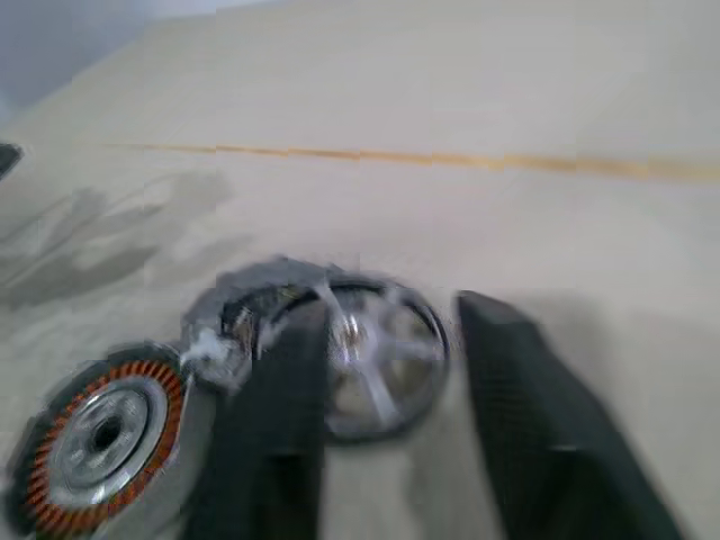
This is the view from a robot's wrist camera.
The spot at pixel [123, 420] is at a depth of 18.7 cm.
The camera sees the spot at pixel [93, 203] at a depth of 40.3 cm.
The spot at pixel [136, 248] has a depth from the camera of 32.8 cm.
The camera sees the spot at pixel [287, 342] at a depth of 8.1 cm.
The distance separating the spot at pixel [556, 367] and the spot at pixel [287, 342] is roughly 4.6 cm.
Looking through the camera, the spot at pixel [97, 250] is about 34.4 cm away.
The spot at pixel [133, 275] sits 30.4 cm from the camera.
